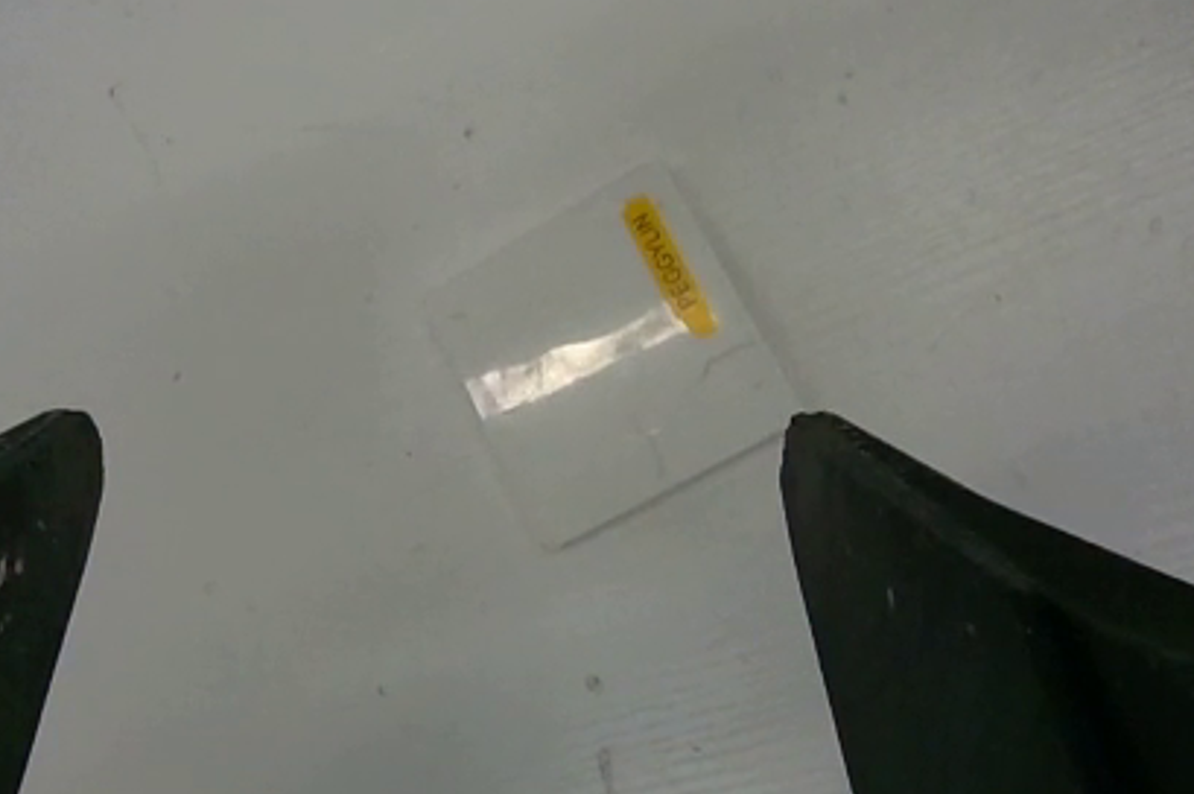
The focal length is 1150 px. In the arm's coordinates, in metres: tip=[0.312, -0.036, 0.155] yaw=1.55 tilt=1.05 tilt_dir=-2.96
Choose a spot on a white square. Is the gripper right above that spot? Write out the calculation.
White square: pixel (611, 363)
Spot straight below the gripper: (663, 447)
Offset right in the image ~ -0.013 m
Offset up in the image ~ 0.023 m
Image right, in the arm's axes = (cos(yaw), sin(yaw)) = (cos(1.55), sin(1.55)) = (0.021, 1.000)
Image up, in the arm's axes = (-sin(yaw), cos(yaw)) = (-1.000, 0.021)
Move = offset right * image right + offset up * image up = -0.013 * (0.021, 1.000) + 0.023 * (-1.000, 0.021) = (-0.023, -0.013) m
New position = tip + move = (0.312, -0.036) + (-0.023, -0.013) = (0.289, -0.049) m
Distance to move = sqrt((-0.023)**2 + (-0.013)**2) = 0.026 m
Lined up (within 0.02 m)? 0.026 >= 0.02, so no
